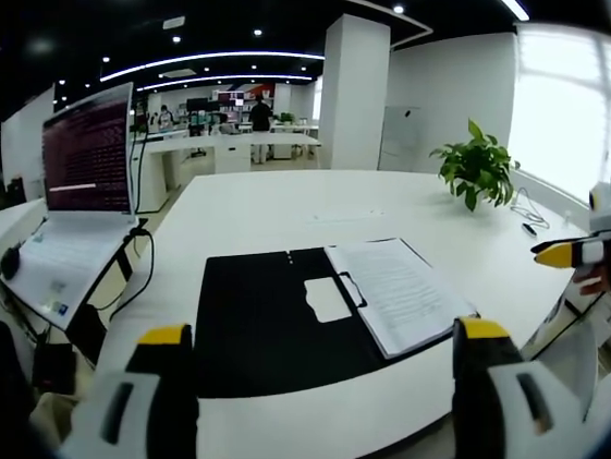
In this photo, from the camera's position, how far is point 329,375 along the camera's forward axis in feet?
0.86

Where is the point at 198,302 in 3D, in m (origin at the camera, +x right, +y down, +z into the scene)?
(-0.192, 0.131, 0.365)

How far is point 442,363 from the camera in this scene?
10.05 inches

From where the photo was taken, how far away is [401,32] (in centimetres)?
252.6

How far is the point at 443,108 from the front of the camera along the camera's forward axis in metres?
2.42

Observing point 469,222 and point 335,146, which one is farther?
point 335,146

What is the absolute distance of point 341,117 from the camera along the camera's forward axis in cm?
265.8

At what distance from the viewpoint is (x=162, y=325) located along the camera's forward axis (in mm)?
307

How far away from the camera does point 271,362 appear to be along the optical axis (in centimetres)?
27.7

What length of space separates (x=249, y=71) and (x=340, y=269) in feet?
23.55

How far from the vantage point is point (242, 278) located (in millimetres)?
431

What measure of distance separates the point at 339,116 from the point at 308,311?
9.192ft

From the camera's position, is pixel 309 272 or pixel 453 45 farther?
pixel 453 45

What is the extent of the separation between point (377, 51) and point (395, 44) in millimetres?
1223

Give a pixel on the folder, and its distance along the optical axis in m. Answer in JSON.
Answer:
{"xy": [266, 318], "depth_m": 0.348}

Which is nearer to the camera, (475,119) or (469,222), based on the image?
(469,222)

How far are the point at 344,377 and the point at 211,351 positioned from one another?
0.623ft

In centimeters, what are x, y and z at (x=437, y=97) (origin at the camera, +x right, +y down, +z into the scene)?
(185.4, -188.1, 247.7)
